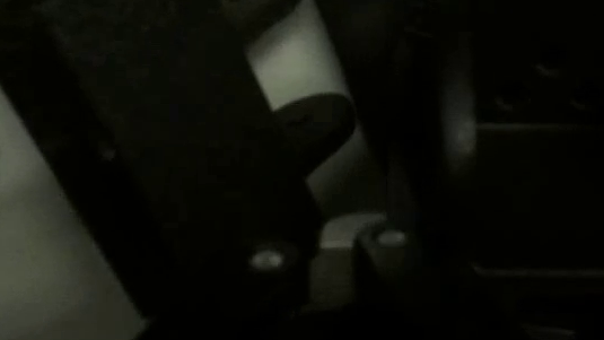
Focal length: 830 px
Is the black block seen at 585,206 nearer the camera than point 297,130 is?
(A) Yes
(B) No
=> (A)
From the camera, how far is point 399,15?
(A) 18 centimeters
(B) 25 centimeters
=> (A)
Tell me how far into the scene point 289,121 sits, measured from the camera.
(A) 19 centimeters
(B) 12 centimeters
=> (A)
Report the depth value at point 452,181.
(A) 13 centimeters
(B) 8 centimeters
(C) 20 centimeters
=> (A)
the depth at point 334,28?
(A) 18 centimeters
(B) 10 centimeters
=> (A)
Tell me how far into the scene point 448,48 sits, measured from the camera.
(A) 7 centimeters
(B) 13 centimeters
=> (B)
